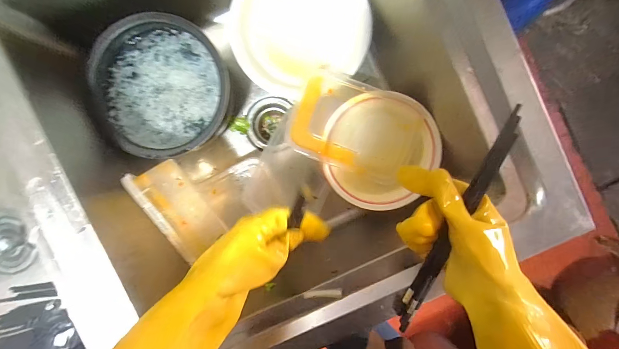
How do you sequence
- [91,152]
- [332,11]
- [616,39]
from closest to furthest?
1. [91,152]
2. [332,11]
3. [616,39]

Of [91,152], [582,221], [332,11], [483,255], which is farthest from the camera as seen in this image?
[332,11]

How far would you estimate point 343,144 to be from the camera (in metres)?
0.513

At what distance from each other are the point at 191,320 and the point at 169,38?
50.2cm

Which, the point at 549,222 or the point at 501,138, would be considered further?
the point at 549,222

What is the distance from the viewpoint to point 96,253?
1.254 feet

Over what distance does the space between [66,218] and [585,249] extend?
1.655m

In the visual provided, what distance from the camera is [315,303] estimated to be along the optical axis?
391 mm

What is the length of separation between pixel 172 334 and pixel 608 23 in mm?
1684

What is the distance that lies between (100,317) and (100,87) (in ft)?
1.214

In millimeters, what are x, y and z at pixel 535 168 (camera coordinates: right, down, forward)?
(275, -7, 365)

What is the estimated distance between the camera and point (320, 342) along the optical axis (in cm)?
38.6

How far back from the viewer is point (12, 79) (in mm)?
368

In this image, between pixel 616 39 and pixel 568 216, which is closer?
pixel 568 216

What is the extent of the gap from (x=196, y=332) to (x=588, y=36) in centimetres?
153.2

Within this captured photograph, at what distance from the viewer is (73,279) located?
0.382 meters

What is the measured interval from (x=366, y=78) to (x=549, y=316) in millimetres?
481

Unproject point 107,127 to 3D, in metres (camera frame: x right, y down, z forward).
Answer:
(-0.346, -0.081, 0.513)

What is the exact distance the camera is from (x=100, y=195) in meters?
0.473

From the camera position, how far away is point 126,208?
0.512 metres

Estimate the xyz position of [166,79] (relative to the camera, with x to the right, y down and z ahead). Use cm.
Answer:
(-27.8, -18.5, 58.3)

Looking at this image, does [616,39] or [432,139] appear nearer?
[432,139]

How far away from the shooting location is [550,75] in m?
1.203
